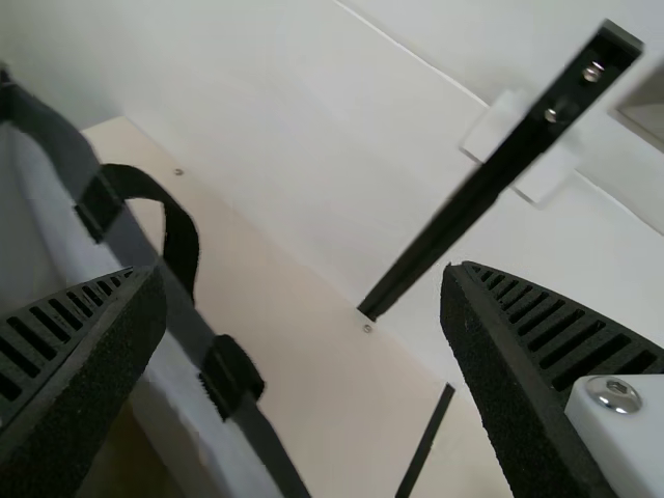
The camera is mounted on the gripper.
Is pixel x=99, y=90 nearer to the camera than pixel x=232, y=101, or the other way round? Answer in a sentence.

It's pixel x=232, y=101.

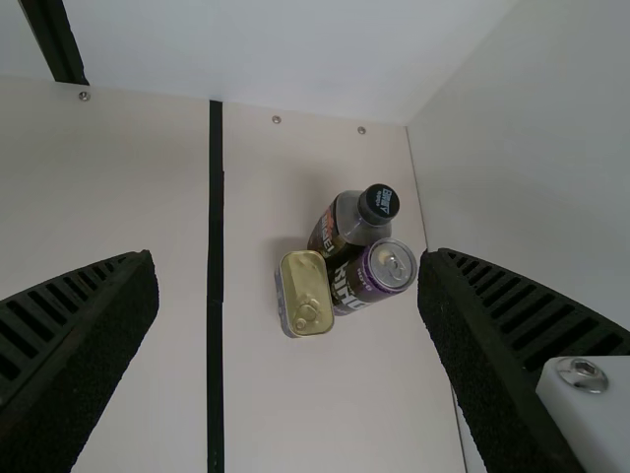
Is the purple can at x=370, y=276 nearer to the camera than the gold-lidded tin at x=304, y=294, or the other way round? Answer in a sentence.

It's the purple can.

